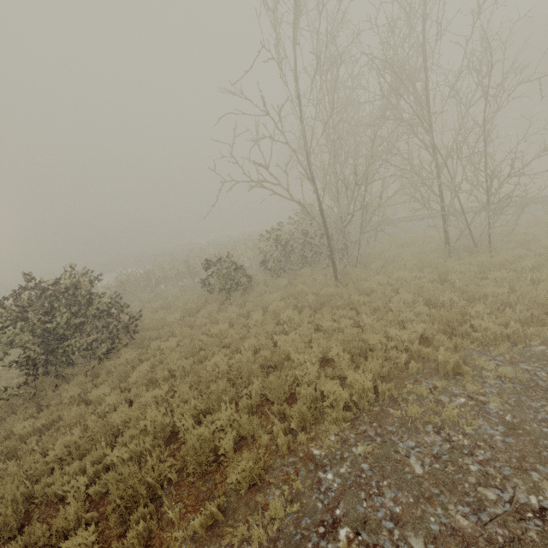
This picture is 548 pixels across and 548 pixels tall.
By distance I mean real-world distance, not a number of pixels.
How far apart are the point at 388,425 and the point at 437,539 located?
5.38 ft

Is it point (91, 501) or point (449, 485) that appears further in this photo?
point (91, 501)

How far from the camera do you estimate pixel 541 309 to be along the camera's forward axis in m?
6.25

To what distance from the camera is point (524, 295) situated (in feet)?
22.3

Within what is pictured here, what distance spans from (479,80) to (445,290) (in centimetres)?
778

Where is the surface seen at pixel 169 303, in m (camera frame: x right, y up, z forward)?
(-5.37, -1.51, 14.02)

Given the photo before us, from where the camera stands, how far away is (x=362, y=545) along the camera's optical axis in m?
3.26

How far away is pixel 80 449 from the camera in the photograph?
569 cm

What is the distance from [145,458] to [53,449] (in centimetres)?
228

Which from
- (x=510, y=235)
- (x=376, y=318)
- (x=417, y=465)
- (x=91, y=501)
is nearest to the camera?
(x=417, y=465)

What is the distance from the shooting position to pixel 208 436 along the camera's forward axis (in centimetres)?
488

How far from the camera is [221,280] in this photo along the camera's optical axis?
40.0 ft

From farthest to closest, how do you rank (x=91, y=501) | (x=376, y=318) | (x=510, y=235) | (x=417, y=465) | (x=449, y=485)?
(x=510, y=235) > (x=376, y=318) > (x=91, y=501) > (x=417, y=465) > (x=449, y=485)

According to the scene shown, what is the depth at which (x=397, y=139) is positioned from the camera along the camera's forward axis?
38.7ft

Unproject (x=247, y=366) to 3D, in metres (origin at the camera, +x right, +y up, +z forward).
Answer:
(-0.66, -2.25, 6.70)

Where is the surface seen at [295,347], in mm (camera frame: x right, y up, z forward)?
(583, -1955, 7316)

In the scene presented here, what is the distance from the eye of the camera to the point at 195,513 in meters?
4.08

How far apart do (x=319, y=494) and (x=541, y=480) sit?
283 centimetres

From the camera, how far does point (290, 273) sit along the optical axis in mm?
15305

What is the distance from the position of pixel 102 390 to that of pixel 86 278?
4601 mm

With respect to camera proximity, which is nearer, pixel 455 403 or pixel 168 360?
pixel 455 403
